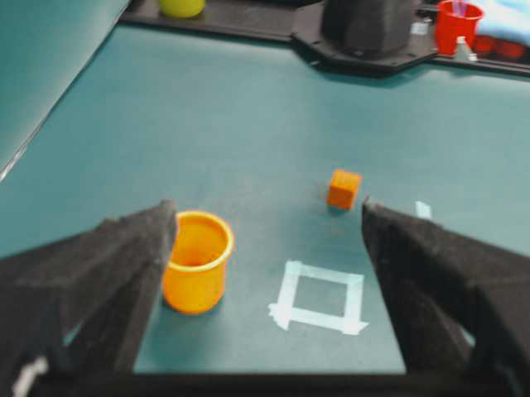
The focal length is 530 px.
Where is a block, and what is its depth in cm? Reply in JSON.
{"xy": [344, 188], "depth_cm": 49.7}
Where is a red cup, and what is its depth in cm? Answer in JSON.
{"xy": [457, 23], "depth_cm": 76.1}
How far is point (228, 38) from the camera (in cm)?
76.6
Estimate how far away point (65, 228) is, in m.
0.47
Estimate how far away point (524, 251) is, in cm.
48.0
